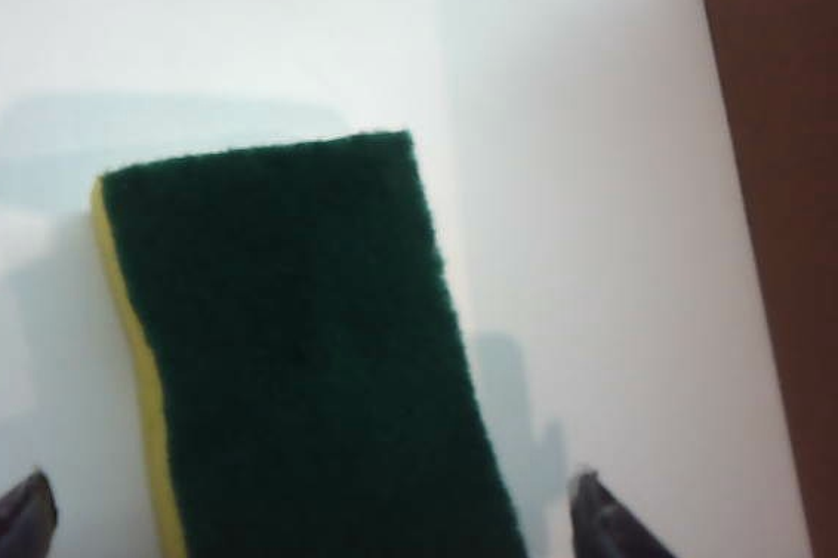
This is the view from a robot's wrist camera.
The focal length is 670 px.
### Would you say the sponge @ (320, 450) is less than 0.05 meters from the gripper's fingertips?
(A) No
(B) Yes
B

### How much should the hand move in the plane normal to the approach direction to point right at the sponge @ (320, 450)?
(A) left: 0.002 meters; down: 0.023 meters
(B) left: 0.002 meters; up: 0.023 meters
A

